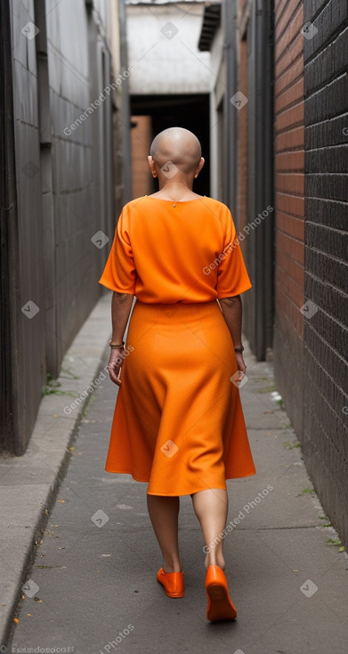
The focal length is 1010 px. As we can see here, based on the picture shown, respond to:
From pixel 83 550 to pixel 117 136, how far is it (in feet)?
53.3

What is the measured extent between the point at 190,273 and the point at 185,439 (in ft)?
2.13

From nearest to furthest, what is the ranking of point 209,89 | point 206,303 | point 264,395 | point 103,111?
point 206,303 < point 264,395 < point 103,111 < point 209,89

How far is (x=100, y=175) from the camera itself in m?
15.5

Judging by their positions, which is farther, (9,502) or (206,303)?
(9,502)

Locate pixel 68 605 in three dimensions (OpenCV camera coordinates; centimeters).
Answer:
(-43, 112, 407)

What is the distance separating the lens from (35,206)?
23.8ft

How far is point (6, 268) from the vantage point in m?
5.82

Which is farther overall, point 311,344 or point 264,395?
point 264,395

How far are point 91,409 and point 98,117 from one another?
819 cm

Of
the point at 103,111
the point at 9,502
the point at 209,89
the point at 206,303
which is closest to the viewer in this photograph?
the point at 206,303

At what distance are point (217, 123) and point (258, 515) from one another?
15.7 meters

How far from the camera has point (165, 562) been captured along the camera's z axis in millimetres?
4164

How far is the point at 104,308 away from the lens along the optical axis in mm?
14859

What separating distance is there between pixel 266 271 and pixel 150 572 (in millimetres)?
5200

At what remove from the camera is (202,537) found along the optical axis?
4.90 m

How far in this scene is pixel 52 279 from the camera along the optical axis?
8617 millimetres

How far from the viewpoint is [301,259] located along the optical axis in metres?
6.43

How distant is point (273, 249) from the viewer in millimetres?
8992

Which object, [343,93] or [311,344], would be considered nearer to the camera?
[343,93]

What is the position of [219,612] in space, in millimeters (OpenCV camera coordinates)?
(168, 1054, 3748)

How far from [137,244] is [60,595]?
4.84 feet

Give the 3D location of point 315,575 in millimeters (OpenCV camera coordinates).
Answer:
(608, 1065, 4355)
